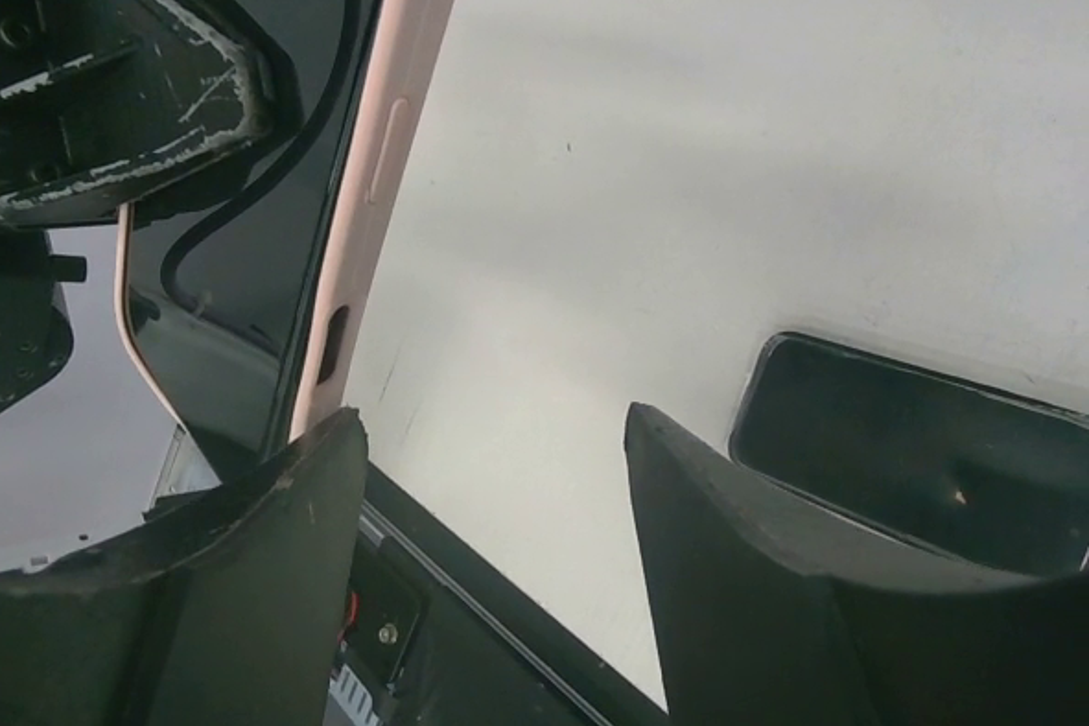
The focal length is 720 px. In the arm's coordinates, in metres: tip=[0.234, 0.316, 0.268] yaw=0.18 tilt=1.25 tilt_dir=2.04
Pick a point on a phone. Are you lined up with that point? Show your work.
Phone: at (238, 332)
Where the gripper would land if it went straight down: (845, 480)
Gap right in the picture ≈ -0.033 m
Gap up in the picture ≈ 0.017 m
Picture right, in the arm's axes = (cos(yaw), sin(yaw)) = (cos(0.18), sin(0.18)) = (0.984, 0.179)
Picture up, in the arm's axes = (-sin(yaw), cos(yaw)) = (-0.179, 0.984)
Move = gap right · picture right + gap up · picture up = -0.033 · (0.984, 0.179) + 0.017 · (-0.179, 0.984) = (-0.036, 0.011) m
New position = tip + move = (0.234, 0.316) + (-0.036, 0.011) = (0.198, 0.327) m
Distance to move = √((-0.036)² + 0.011²) = 0.038 m
Lined up (within 0.02 m)? 0.038 ≥ 0.02, so no
